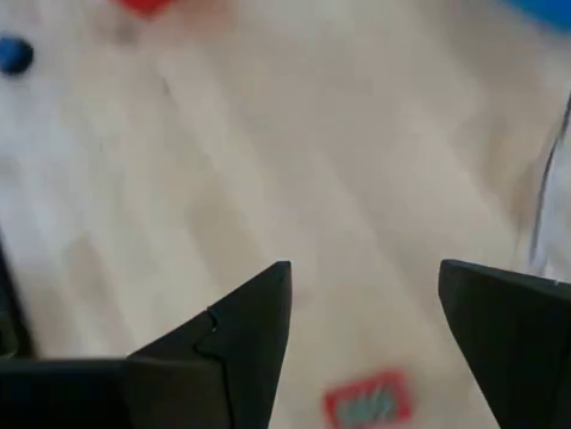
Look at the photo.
Q: Using the camera on the wrist, should the hand be nudged up or down to point right at the red block at (x=365, y=404)?
A: Down.
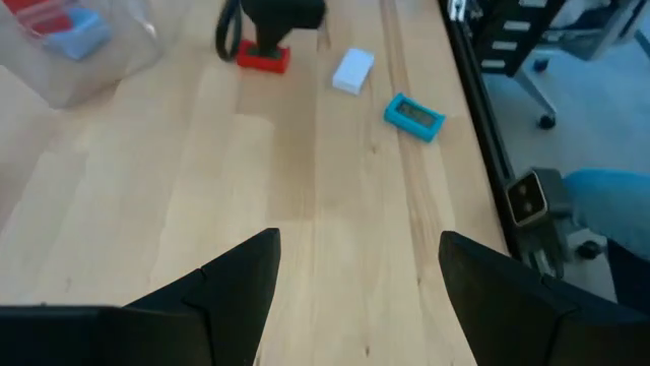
Q: Using the camera on the wrist, should the hand be nudged up or down to point right at the white block at (x=355, y=66)?
A: Up.
